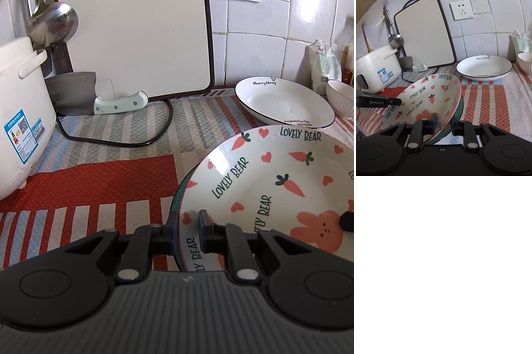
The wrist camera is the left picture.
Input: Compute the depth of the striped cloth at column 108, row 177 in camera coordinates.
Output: Approximately 25.7 centimetres.
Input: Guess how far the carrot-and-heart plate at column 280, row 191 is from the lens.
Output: Around 18.1 centimetres.
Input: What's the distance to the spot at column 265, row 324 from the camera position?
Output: About 3.8 centimetres.
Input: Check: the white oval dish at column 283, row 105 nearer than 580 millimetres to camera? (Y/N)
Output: Y
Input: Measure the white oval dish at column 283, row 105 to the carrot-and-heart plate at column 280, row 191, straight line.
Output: Just about 25.2 centimetres.
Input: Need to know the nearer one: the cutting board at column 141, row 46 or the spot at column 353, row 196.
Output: The spot at column 353, row 196 is closer to the camera.
